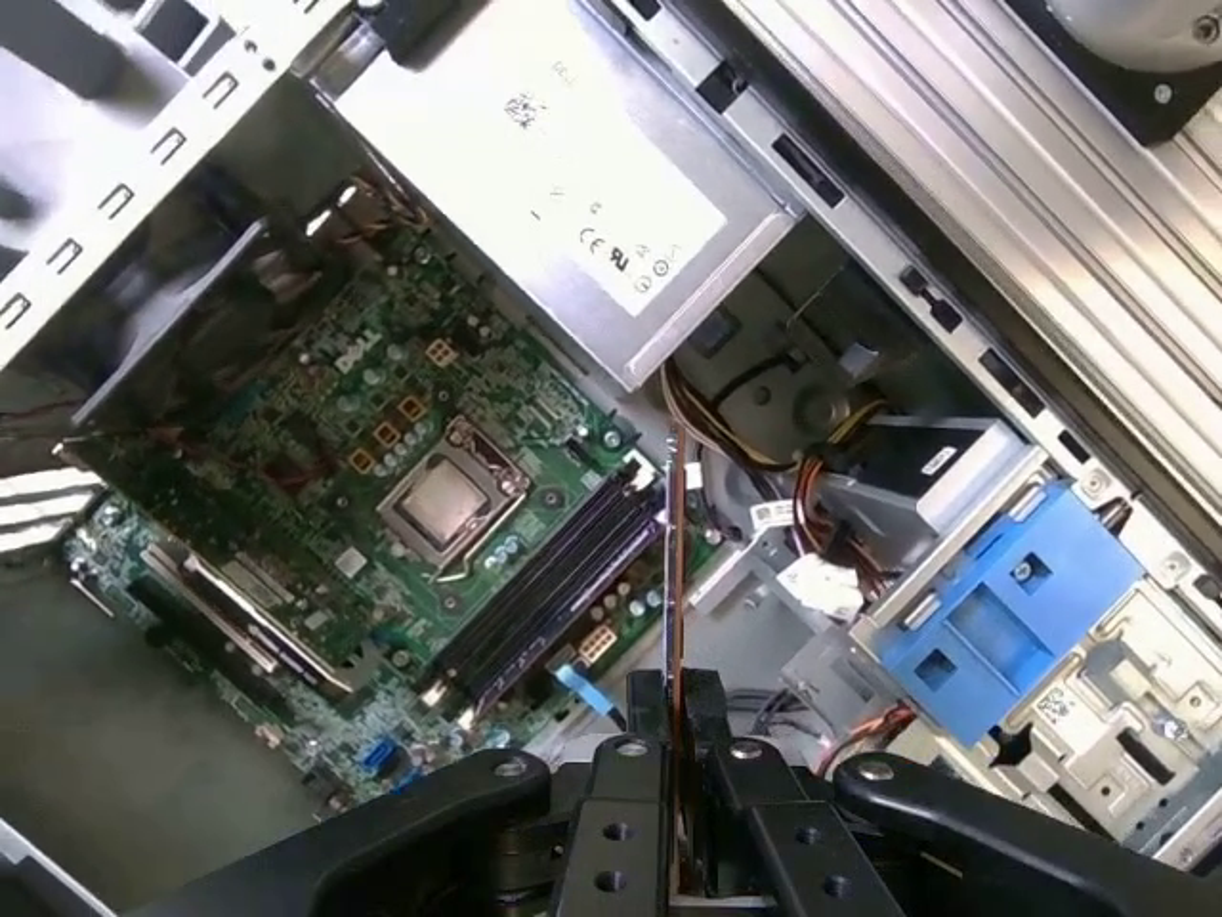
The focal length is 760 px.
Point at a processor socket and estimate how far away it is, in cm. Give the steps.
Position in the image: (464, 486)
Edges: (406, 545), (499, 447)
Span in pixels = sqrt((499 - 406)^2 + (545 - 447)^2) = 135 px
True span: about 6.9 cm
Distance from the camera = focal length * true span / span in pixels = 760 * 6.9 / 135 = 38.8 cm
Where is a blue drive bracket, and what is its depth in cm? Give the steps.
Position in the image: (1037, 581)
Edges: (916, 701), (1097, 520)
Span in pixels = sqrt((1097 - 916)^2 + (701 - 520)^2) = 256 px
True span: about 8.1 cm
Distance from the camera = focal length * true span / span in pixels = 760 * 8.1 / 256 = 24.0 cm
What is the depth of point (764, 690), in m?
0.411
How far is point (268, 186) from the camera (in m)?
0.262
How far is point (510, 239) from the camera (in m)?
0.236
